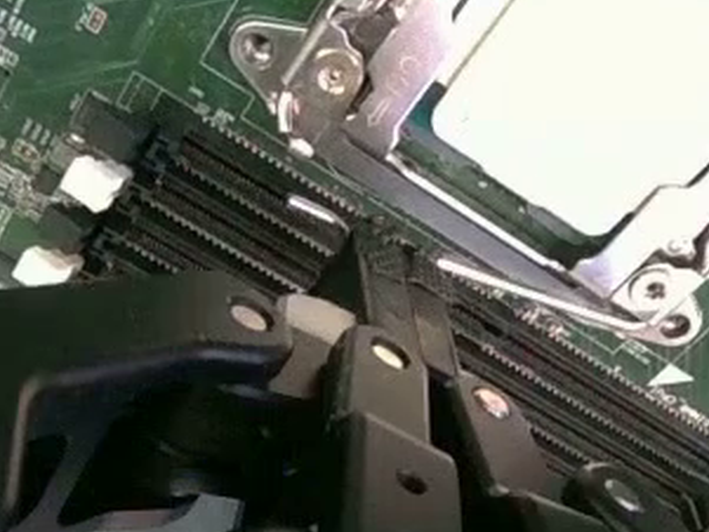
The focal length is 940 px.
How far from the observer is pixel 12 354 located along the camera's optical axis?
0.276 feet

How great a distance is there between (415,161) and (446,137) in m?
0.010

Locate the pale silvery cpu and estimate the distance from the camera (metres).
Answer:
(606, 64), 0.149 metres

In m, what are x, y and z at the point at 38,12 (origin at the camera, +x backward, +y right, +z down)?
(-0.156, -0.052, -0.042)

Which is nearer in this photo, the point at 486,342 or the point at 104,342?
the point at 104,342

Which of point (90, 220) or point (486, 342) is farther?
point (486, 342)

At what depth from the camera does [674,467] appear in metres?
0.196

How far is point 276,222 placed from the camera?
0.566ft

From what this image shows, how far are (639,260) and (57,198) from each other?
0.101 m

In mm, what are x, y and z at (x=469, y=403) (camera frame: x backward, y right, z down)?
(-122, 15, 18)

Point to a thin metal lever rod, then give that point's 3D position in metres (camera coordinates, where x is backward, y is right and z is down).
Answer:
(557, 302), at (-0.178, 0.038, 0.007)

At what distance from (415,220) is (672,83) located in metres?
0.049

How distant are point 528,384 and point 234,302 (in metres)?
0.091

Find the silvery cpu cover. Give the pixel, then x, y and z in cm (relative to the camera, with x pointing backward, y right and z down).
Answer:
(378, 5), at (-14.8, 0.4, -4.0)

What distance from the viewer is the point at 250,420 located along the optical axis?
0.353ft

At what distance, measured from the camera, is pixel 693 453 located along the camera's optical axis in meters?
0.193

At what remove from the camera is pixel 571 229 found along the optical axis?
6.61 inches

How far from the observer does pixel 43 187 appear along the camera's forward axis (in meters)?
0.172

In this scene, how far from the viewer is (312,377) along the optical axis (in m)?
0.114

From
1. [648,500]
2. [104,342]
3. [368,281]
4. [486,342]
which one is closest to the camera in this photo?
[104,342]
